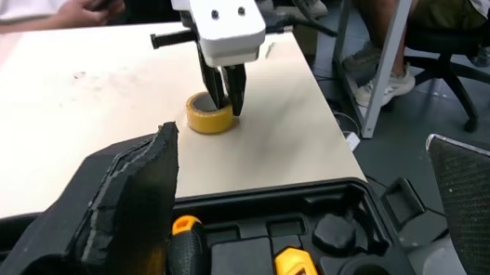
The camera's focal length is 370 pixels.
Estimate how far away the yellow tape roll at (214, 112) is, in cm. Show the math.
True span ≈ 4.5 cm
Endpoints: (187, 112), (231, 112)
Span in the image = 231 - 187 = 44 px
Distance = focal length · true span / span in the image = 370 · 4.5 / 44 = 37.8 cm
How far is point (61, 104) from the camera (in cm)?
43.0
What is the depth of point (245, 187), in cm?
31.8
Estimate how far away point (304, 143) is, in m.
0.37
